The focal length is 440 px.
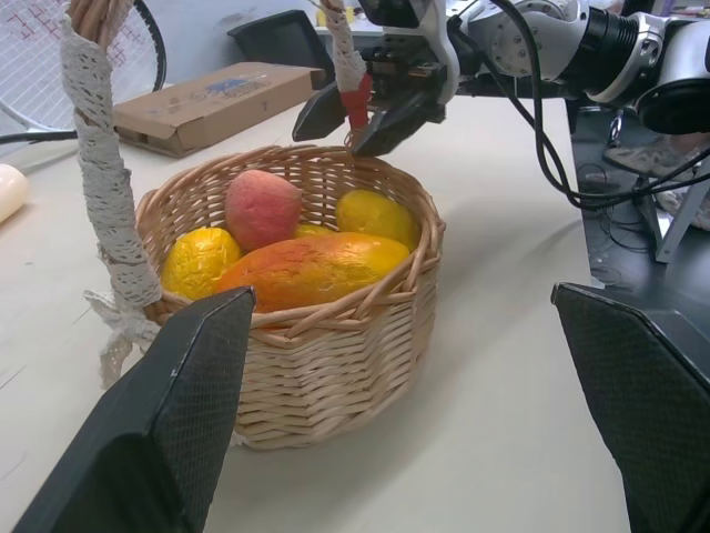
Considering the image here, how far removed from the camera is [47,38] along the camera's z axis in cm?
64.7

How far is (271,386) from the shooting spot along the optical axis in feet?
0.702

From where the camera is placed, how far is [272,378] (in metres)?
0.210

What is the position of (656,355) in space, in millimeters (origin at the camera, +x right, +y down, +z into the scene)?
(47, 14, 67)

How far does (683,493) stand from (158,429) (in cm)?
7.4

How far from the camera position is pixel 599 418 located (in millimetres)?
83

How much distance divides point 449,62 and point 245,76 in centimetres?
60.0

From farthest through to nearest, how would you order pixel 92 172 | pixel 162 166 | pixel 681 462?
pixel 162 166
pixel 92 172
pixel 681 462

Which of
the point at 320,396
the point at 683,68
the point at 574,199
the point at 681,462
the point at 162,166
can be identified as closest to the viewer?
the point at 681,462

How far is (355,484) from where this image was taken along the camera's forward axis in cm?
23.3

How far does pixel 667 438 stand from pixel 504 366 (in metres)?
0.239

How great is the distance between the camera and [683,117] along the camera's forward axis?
32.1cm

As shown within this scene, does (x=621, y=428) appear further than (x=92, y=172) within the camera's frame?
No

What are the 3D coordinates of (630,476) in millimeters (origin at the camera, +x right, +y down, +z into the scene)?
(47, 35, 73)

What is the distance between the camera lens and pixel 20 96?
64.0cm

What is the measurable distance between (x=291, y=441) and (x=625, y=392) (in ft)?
0.667

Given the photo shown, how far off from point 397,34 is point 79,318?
329mm

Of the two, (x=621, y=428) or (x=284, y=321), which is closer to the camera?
(x=621, y=428)

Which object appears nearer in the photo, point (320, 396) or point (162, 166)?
point (320, 396)

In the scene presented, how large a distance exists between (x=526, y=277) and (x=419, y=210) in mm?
139

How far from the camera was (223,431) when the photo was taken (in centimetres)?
7.7

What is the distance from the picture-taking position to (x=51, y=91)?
2.179 feet

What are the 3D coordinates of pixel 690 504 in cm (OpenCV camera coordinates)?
(4.8, 3.4, 6.2)
